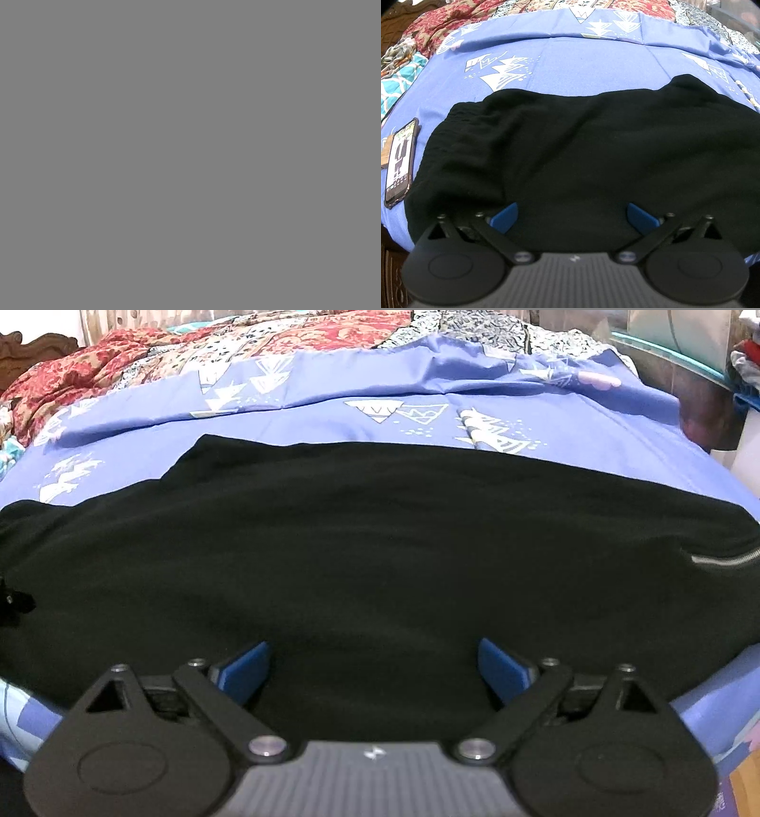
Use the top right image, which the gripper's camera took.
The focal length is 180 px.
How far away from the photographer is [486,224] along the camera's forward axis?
8.3 centimetres

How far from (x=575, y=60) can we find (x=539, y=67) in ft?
0.239

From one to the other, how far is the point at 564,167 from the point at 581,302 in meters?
0.122

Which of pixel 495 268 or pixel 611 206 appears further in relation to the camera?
pixel 611 206

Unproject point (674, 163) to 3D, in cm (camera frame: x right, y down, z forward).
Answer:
(9.8, 0.1, 15.4)

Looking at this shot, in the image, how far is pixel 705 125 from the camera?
0.177 meters

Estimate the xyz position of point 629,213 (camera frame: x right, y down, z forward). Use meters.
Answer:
(0.042, 0.039, 0.129)

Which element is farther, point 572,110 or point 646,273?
point 572,110

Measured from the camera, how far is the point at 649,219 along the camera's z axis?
0.101m

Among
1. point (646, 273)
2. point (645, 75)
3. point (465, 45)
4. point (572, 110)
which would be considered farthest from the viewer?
point (465, 45)

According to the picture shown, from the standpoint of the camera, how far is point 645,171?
5.97 inches

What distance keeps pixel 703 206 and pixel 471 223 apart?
18.2cm

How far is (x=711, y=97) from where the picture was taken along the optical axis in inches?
7.81

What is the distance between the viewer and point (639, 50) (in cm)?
34.9

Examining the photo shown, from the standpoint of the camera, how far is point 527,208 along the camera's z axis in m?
0.137

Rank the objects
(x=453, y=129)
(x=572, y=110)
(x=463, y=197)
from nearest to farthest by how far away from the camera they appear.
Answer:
(x=463, y=197), (x=453, y=129), (x=572, y=110)

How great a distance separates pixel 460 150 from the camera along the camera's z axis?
12.9 centimetres

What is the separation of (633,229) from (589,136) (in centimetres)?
9.6

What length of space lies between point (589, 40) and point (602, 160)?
1.270ft

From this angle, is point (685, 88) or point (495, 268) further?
point (685, 88)

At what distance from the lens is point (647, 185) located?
0.477 feet

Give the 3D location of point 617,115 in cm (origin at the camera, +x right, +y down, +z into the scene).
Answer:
(4.7, -5.3, 18.9)

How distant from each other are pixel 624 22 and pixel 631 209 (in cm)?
53.8
